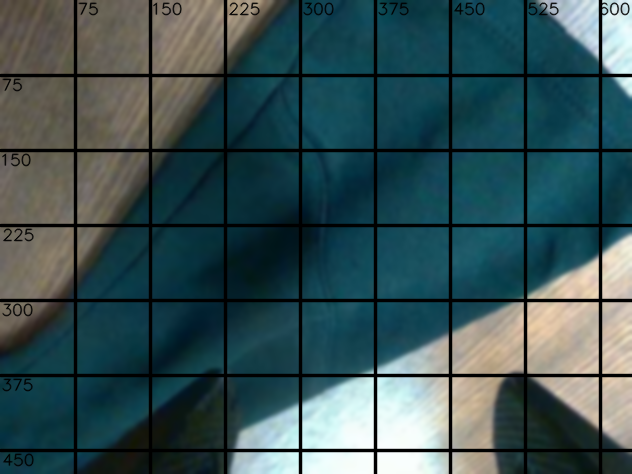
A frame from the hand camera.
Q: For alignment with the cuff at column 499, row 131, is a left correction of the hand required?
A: no
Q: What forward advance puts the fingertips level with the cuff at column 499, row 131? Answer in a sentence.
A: The axial distance from the jaws to the cuff at column 499, row 131 is 8.5cm.
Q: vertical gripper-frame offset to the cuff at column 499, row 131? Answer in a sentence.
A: The end-effector-frame vertical offset from the gripper line to the cuff at column 499, row 131 comes out to 2.6cm up.
